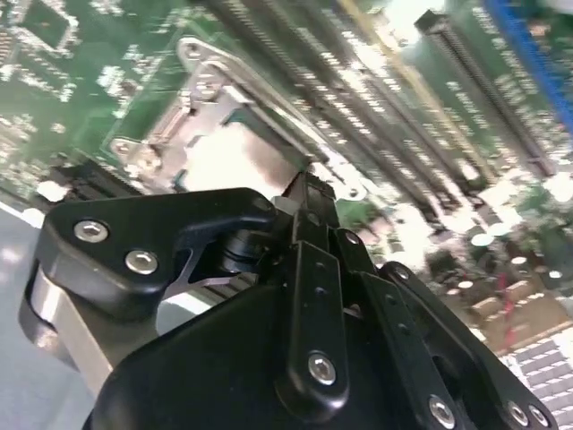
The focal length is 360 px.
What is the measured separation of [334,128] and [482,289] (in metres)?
0.130

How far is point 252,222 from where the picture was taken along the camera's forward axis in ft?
0.353

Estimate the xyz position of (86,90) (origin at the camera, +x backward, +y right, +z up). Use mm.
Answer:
(-146, -83, 51)

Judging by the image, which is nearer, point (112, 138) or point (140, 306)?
point (140, 306)

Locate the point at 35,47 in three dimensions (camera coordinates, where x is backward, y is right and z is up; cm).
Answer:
(-13.7, -9.7, 6.4)

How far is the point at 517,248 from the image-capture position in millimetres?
187

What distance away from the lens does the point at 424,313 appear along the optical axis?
0.347ft

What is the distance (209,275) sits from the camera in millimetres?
109

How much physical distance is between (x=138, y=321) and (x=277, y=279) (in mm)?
37

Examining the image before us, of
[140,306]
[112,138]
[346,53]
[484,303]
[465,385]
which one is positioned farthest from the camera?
[484,303]

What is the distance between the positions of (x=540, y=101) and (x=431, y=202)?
6.1 cm

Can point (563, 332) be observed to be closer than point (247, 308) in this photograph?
No

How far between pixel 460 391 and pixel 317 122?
0.357ft

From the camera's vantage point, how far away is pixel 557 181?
0.552 feet

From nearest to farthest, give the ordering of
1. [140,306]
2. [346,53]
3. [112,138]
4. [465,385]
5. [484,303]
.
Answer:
[140,306], [465,385], [346,53], [112,138], [484,303]

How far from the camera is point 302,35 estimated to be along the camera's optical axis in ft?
0.429

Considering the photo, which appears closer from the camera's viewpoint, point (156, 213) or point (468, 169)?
point (156, 213)

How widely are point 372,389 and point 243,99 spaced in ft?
0.372

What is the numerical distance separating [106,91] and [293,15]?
3.25 inches

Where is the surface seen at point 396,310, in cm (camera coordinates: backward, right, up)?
(-9.0, 2.8, -2.5)

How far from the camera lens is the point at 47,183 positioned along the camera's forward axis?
154mm

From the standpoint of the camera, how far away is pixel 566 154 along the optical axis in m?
0.160

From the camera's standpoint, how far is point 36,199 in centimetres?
15.9
